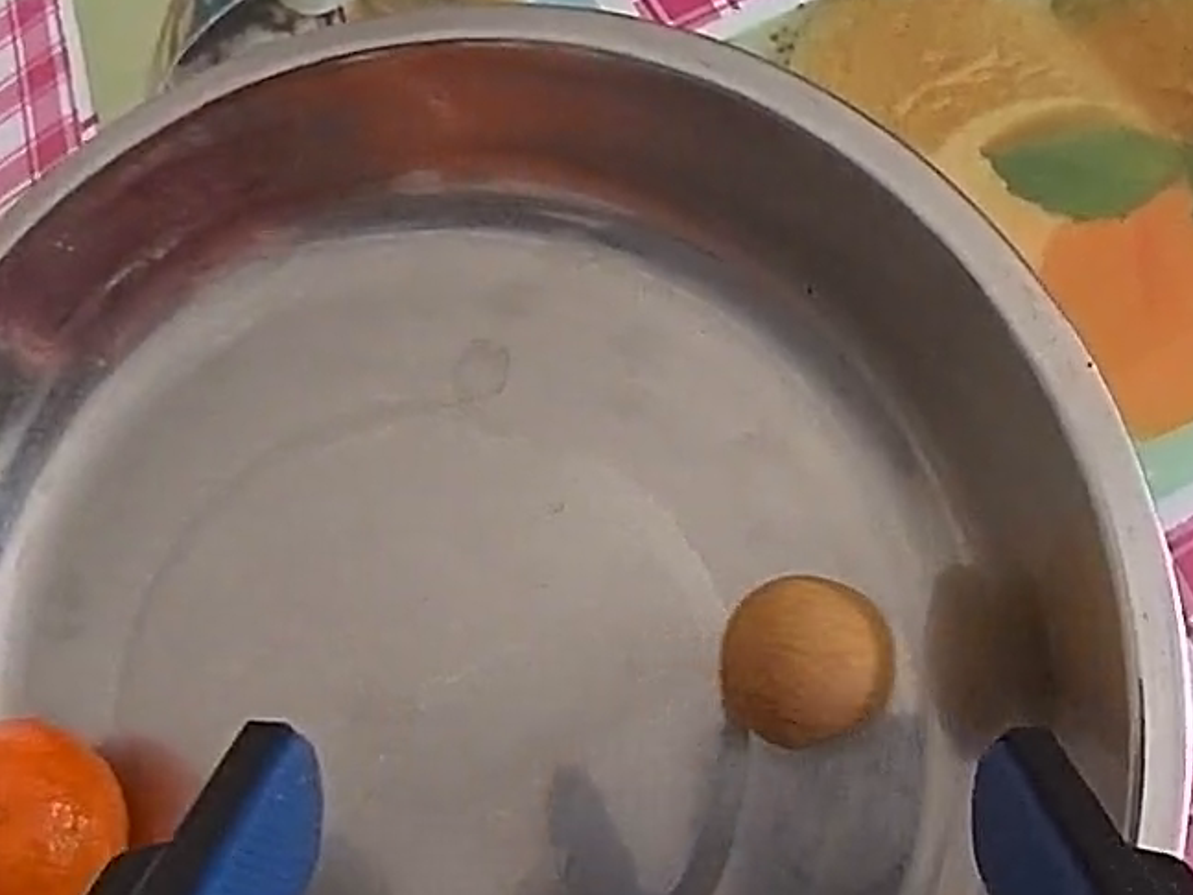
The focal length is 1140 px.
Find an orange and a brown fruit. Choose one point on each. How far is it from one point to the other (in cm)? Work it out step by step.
Orange: pixel (23, 820), depth: about 15.8 cm
Brown fruit: pixel (806, 659), depth: about 15.7 cm
Gap across the image: about 12.8 cm
Depth gap = 15.8 - 15.7 = 0.1 cm
Distance = sqrt(gap across the image^2 + depth gap^2) = sqrt(12.8^2 + 0.1^2) = 12.8 cm
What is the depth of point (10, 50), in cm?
25.2
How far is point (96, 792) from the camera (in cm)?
16.8
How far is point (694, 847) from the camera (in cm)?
16.5
